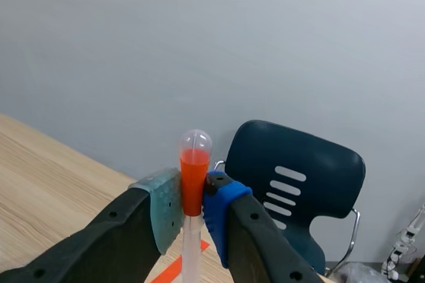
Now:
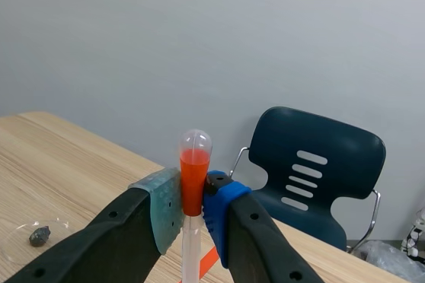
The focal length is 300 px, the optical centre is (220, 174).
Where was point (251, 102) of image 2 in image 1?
[229, 114]
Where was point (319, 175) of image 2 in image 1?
[297, 192]
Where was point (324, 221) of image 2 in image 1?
[302, 241]
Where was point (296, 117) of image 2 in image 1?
[274, 131]
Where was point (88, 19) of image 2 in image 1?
[57, 18]
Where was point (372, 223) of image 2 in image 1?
[352, 244]
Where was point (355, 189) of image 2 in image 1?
[334, 208]
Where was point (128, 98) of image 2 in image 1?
[98, 105]
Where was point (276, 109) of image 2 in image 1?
[254, 123]
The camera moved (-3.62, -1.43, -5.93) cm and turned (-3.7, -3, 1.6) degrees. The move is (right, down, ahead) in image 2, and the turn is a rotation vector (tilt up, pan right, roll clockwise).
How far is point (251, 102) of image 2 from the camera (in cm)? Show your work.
Match in image 1: (229, 114)
Lens distortion: small
With the camera's turn undone = (229, 114) rotated by (3.7, 3, -1.6) degrees = (243, 93)
Parallax in y = 93 - 102 = -9 px, too small to triangulate
Estimated depth ≈ 111.8 cm
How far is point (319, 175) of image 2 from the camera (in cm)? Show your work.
Match in image 1: (297, 192)
Lens distortion: small
With the camera's turn undone = (297, 192) rotated by (3.7, 3, -1.6) degrees = (314, 170)
Parallax in x = 314 - 319 = -5 px, too small to triangulate
Estimated depth ≈ 108.7 cm
